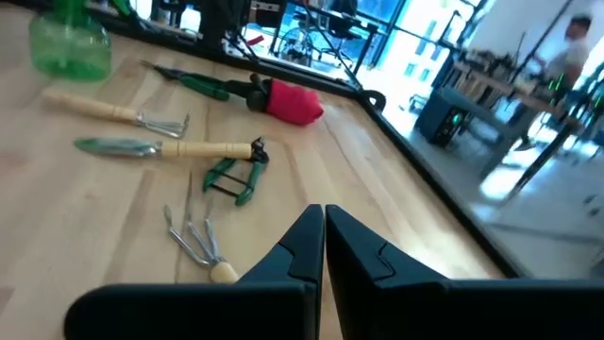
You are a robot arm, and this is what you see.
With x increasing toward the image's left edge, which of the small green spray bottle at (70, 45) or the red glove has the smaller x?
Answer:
The red glove.
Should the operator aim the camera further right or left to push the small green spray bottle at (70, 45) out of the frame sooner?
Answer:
Right.
